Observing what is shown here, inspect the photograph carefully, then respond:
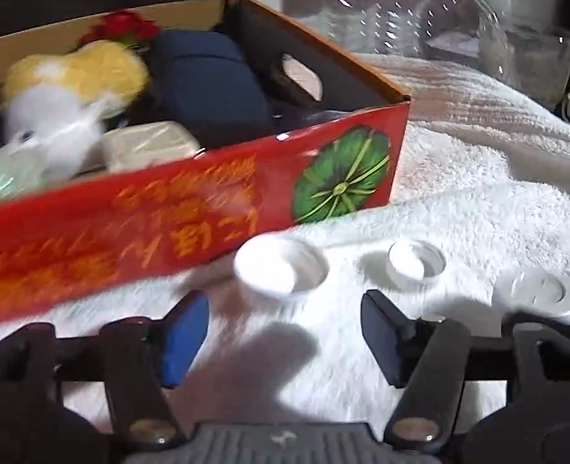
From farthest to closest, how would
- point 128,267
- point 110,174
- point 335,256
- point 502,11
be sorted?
1. point 502,11
2. point 335,256
3. point 128,267
4. point 110,174

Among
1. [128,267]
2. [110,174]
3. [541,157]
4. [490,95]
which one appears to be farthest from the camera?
[490,95]

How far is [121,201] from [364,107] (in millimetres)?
143

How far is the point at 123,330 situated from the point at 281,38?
26.7 cm

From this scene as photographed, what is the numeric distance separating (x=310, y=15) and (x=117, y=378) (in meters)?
0.540

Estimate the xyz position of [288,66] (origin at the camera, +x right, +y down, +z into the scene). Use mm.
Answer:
(3, -123, 319)

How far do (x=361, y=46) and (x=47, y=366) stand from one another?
56.9cm

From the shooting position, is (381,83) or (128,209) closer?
(128,209)

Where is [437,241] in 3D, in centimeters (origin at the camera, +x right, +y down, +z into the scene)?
(7.8, 0.6, 22.3)

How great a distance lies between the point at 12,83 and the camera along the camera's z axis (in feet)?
0.760

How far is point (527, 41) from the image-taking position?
292 mm

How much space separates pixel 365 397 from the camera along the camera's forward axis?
157 millimetres

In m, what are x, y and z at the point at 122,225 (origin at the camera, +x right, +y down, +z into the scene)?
(-0.065, -0.002, 0.174)

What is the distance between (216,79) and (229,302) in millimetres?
140

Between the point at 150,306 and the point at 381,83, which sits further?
the point at 381,83

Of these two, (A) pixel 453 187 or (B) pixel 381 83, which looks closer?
(B) pixel 381 83

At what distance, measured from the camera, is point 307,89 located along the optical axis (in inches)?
12.20

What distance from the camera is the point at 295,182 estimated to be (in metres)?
0.204

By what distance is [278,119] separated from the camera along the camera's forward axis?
26.6cm

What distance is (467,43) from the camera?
1.296 feet

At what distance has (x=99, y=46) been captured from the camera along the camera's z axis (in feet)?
0.876

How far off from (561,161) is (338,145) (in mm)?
154

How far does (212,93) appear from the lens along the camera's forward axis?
25.1 centimetres
